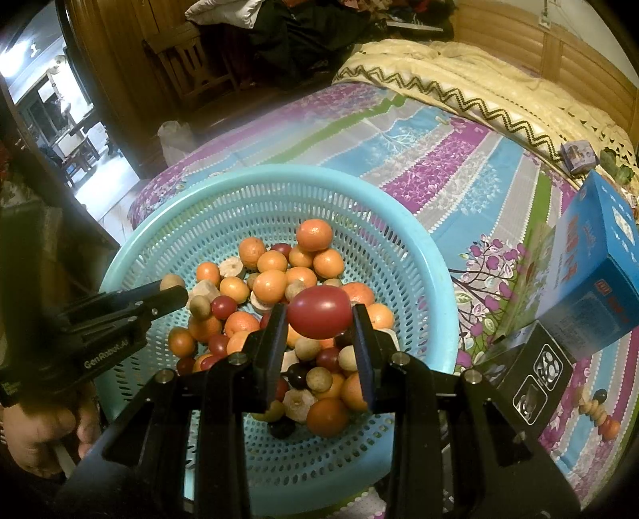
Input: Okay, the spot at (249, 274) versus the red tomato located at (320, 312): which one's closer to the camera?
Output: the red tomato located at (320, 312)
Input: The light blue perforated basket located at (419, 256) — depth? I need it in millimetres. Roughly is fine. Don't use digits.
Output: two hundred two millimetres
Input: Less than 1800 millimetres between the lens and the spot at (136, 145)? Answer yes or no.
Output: yes
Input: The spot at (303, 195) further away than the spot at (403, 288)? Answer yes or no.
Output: yes
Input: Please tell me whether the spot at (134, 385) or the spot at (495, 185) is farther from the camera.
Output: the spot at (495, 185)
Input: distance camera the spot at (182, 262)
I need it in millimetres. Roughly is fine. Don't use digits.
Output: two hundred ninety-seven millimetres
